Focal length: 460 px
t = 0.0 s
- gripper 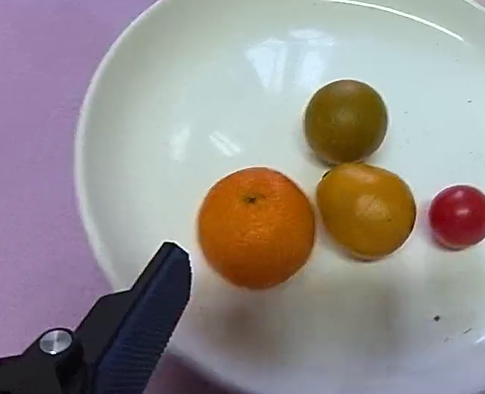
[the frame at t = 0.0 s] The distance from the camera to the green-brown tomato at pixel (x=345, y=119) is 188 millimetres.
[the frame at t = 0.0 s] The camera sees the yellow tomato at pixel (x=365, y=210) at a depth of 168 millimetres.
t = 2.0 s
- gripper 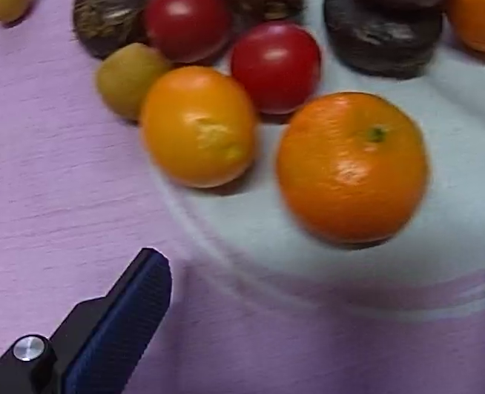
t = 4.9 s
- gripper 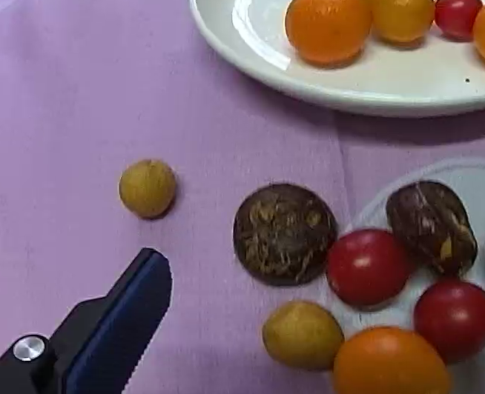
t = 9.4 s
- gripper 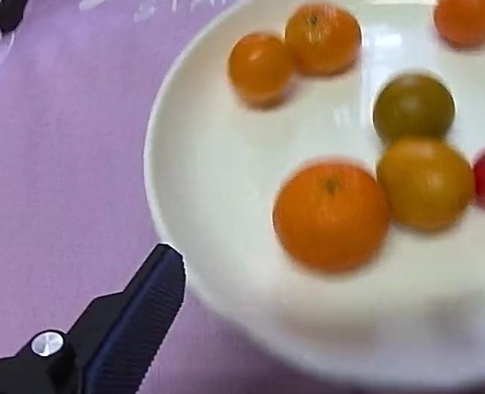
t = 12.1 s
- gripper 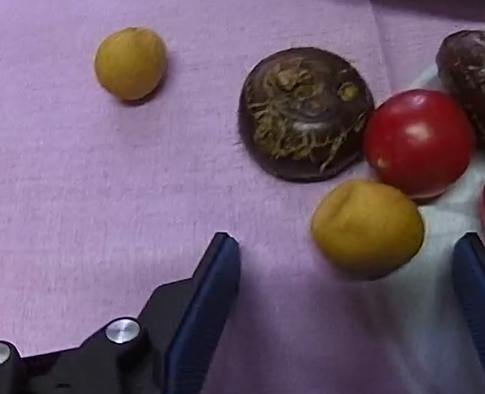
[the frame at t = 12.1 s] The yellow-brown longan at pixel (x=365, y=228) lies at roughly 106 millimetres from the camera.
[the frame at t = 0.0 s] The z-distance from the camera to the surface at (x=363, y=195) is 169 millimetres.
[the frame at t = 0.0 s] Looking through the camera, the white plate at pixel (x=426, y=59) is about 247 millimetres away.
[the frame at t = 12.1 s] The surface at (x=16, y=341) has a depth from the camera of 131 millimetres.
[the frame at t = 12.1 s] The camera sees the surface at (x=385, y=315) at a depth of 116 millimetres.
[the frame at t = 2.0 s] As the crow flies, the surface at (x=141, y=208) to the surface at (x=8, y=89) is 88 millimetres.
